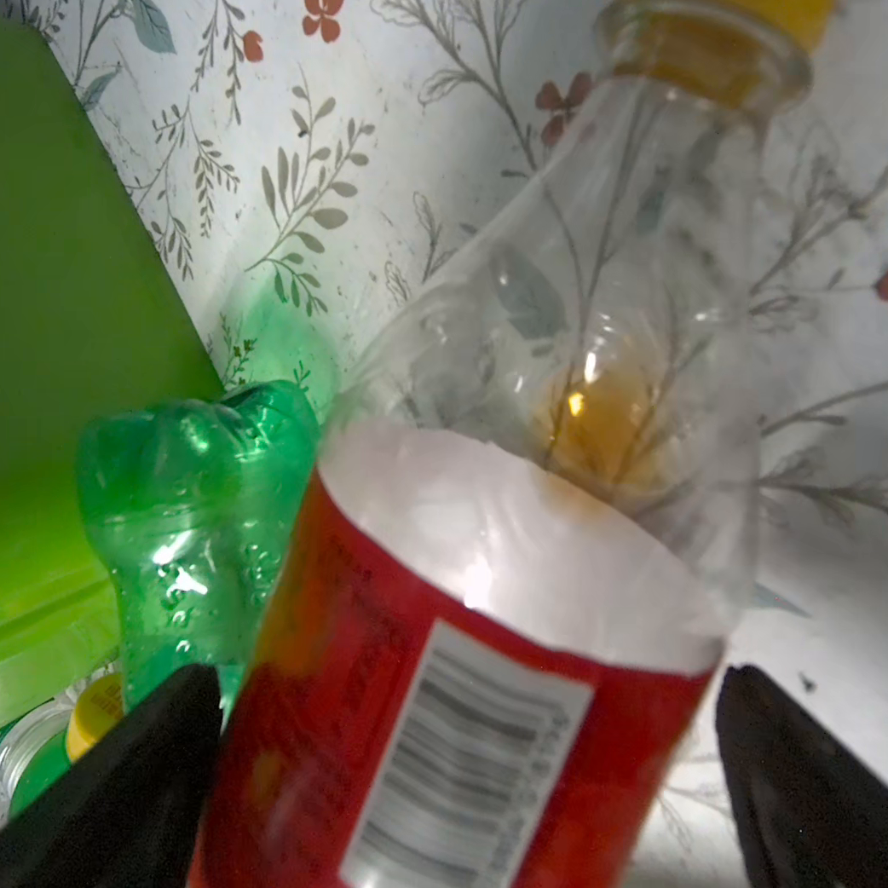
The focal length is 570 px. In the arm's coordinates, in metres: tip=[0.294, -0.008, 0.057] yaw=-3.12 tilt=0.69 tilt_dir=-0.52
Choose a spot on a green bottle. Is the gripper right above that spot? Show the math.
Green bottle: at (196, 472)
Spot straight below the gripper: (464, 697)
Gap right in the picture: about -0.078 m
Gap up in the picture: about 0.023 m
Picture right, in the arm's axes = (cos(yaw), sin(yaw)) = (cos(-3.12), sin(-3.12)) = (-1.000, -0.022)
Picture up, in the arm's axes = (-sin(yaw), cos(yaw)) = (0.022, -1.000)
Move = gap right * picture right + gap up * picture up = -0.078 * (-1.000, -0.022) + 0.023 * (0.022, -1.000) = (0.079, -0.021) m
Target = tip + move = (0.294, -0.008) + (0.079, -0.021) = (0.373, -0.029) m
Distance to move = sqrt(0.079^2 + (-0.021)^2) = 0.082 m
Lined up (within 0.02 m)? 0.082 >= 0.02, so no
